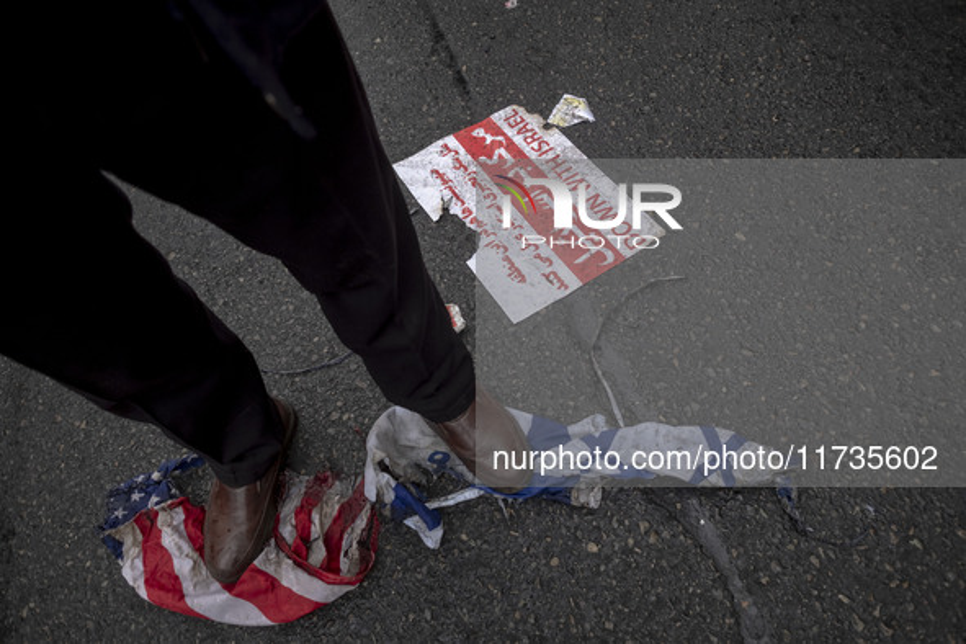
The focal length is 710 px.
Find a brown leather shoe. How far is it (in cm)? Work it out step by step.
Position in the image: (244, 514)
Opposite edges: (214, 577), (293, 411)
Apparent size = √((293 - 214)² + (577 - 411)²) = 184 px
Actual size ≈ 27.0 cm
Depth = focal length × actual size / apparent size = 710 × 27.0 / 184 = 104.2 cm
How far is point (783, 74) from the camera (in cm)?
145.9
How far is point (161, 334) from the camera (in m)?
0.802
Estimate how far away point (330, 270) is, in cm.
74.5
